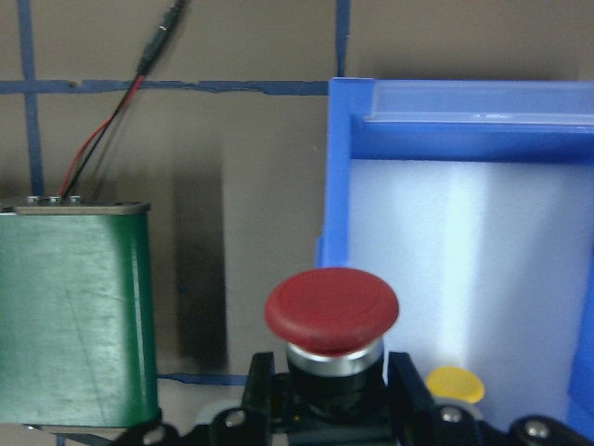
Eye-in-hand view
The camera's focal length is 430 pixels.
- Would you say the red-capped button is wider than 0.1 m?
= nope
